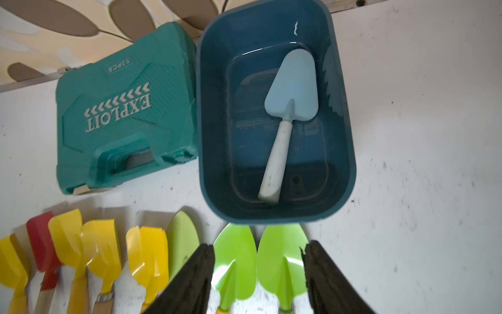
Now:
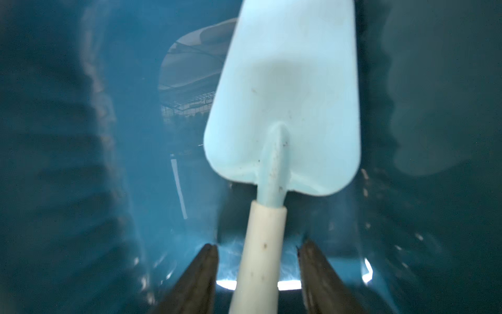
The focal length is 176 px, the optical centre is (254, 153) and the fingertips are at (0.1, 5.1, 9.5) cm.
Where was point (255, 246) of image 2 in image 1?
[281, 132]
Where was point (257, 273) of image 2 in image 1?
[281, 139]
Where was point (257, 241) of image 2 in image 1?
[281, 130]
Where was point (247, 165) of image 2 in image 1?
[277, 110]
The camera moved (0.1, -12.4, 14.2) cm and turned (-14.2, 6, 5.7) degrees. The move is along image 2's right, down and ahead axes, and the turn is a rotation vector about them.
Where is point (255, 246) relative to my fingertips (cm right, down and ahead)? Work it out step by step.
Match in image 1: (281, 132)
Lens distortion: small
With the camera's turn undone = (281, 132) rotated by (14.2, -6, -5.7) degrees = (259, 84)
Disparity in y = 84 - 246 = -162 px
Pixels from centre = 84 - 153 = -69 px
Depth = (focal length * move down - pixels from centre * move ahead) / disparity = (176 * (-12.4) - (-69) * 14.2) / (-162) = (-2182.4 - (-979.8)) / (-162) = -1202.6 / (-162) = 7.4 cm
Right of the camera ≈ 0.0 cm
Down from the camera ≈ 3.7 cm
Offset = (right, down, depth) - fingertips = (0.0, 3.7, 7.4) - (0.1, 5.1, 9.5) = (-0.1, -1.4, -2.1) cm
Between the fingers? no
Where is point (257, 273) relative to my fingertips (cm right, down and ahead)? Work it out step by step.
Match in image 1: (281, 139)
Lens distortion: small
With the camera's turn undone = (281, 139) rotated by (14.2, -6, -5.7) degrees = (259, 92)
Disparity in y = 92 - 273 = -181 px
Pixels from centre = 92 - 153 = -61 px
Depth = (focal length * move down - pixels from centre * move ahead) / disparity = (176 * (-12.4) - (-61) * 14.2) / (-181) = (-2182.4 - (-866.2)) / (-181) = -1316.2 / (-181) = 7.3 cm
Right of the camera ≈ 0.1 cm
Down from the camera ≈ 4.6 cm
Offset = (right, down, depth) - fingertips = (0.1, 4.6, 7.3) - (0.1, 5.1, 9.5) = (0.0, -0.5, -2.2) cm
Between the fingers? maybe
